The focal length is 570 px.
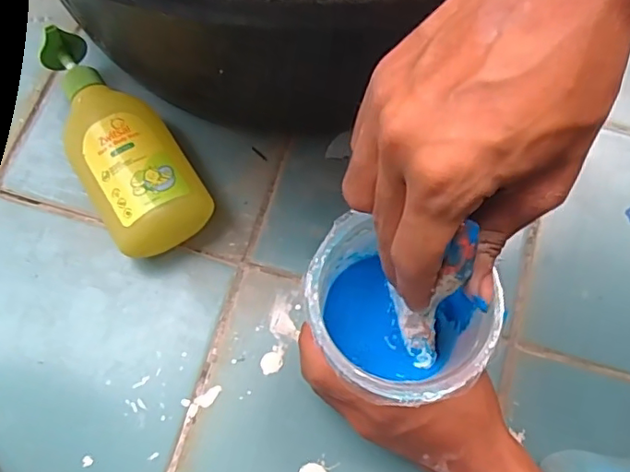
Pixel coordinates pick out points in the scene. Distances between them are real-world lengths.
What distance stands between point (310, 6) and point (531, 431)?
1.033 feet

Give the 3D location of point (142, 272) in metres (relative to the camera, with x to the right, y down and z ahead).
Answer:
(-0.126, 0.027, 0.419)

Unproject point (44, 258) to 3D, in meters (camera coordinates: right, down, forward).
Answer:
(-0.200, 0.017, 0.422)

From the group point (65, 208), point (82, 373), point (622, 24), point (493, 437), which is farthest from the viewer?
point (65, 208)

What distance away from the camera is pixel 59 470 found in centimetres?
37.5

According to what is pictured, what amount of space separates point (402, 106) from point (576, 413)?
302mm

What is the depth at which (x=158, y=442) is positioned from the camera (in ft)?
1.256

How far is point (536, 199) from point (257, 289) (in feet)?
0.814

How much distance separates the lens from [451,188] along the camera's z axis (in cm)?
18.6

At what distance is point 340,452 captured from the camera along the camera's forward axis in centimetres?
38.2

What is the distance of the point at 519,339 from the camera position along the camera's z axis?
411 millimetres

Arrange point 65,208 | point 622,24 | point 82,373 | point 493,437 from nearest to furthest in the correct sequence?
point 622,24
point 493,437
point 82,373
point 65,208

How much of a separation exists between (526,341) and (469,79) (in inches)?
11.00

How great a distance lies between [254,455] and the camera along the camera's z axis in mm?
382

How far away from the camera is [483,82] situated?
0.597ft

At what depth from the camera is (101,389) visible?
1.285 feet

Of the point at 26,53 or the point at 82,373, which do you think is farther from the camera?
the point at 26,53

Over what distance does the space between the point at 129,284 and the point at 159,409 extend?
0.303ft

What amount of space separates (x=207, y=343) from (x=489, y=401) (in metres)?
0.194

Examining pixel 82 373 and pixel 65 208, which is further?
pixel 65 208

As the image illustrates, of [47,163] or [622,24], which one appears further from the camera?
[47,163]

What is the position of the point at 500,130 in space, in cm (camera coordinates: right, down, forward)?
(5.9, -3.4, 18.1)

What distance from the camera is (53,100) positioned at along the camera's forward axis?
1.522ft
